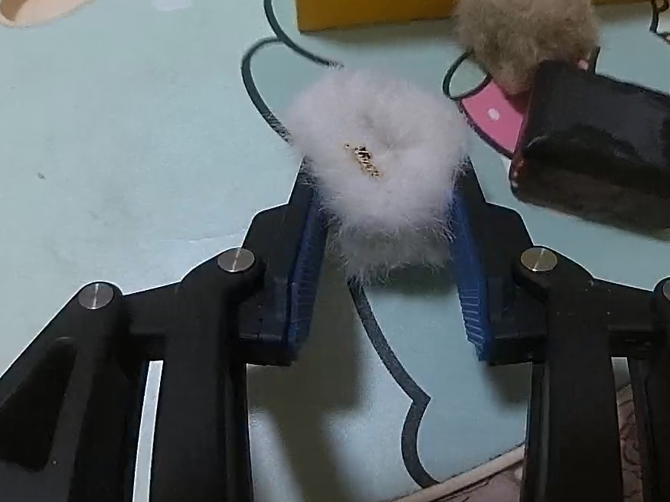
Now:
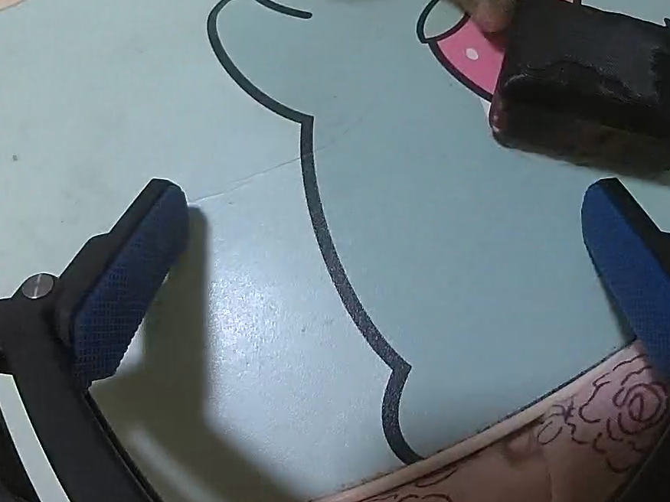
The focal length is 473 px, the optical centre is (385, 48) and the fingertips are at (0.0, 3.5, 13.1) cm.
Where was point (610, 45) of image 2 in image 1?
[625, 113]
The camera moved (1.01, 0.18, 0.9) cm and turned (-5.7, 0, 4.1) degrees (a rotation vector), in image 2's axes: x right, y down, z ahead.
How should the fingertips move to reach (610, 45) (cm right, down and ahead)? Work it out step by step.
In image 1: (625, 113)
Lens distortion: too large to triangulate
Depth by eye ≈ 11.4 cm
Right of the camera ≈ 5.9 cm
Down from the camera ≈ -0.1 cm
Offset = (right, down, depth) - fingertips = (5.9, -0.1, 11.4) - (0.0, 3.5, 13.1) = (5.9, -3.6, -1.7) cm
Between the fingers? no
